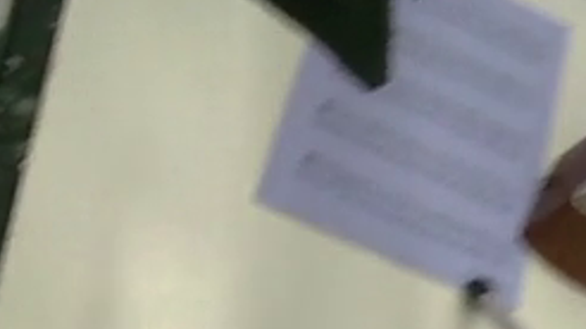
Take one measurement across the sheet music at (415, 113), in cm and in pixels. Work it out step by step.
Physical size ≈ 20.7 cm
Edges: (301, 68), (542, 164)
Size in pixels = √((542 − 301)² + (164 − 68)²) = 259 px
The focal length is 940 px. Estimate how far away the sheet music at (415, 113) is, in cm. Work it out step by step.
Distance = focal length × physical size / size in pixels = 940 × 20.7 / 259 = 75.1 cm
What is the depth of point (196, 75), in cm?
68.0
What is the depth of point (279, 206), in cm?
65.8
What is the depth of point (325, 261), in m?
0.654
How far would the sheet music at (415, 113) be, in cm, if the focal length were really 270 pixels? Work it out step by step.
Distance = focal length × physical size / size in pixels = 270 × 20.7 / 259 = 21.6 cm
